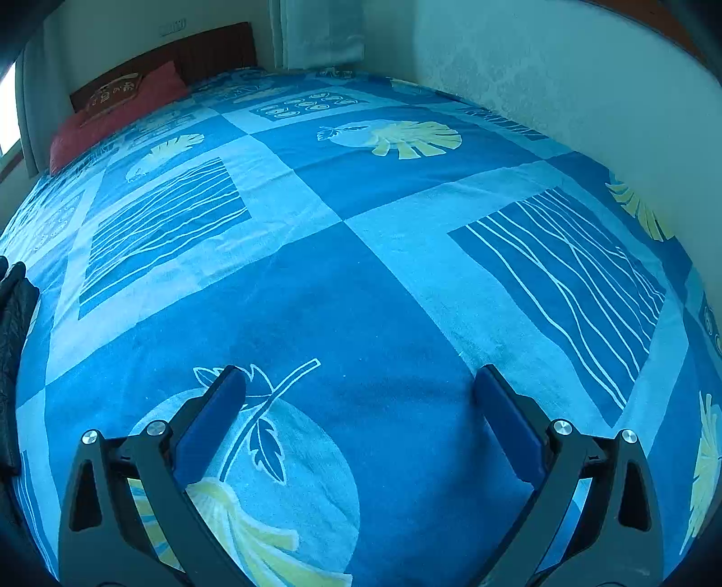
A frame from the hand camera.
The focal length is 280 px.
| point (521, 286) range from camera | 13 cm |
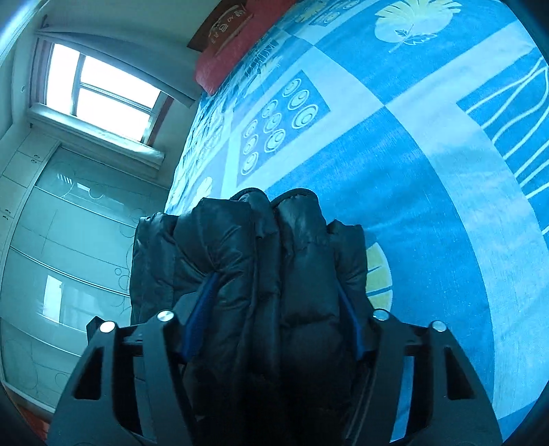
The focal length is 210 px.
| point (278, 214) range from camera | 11 cm |
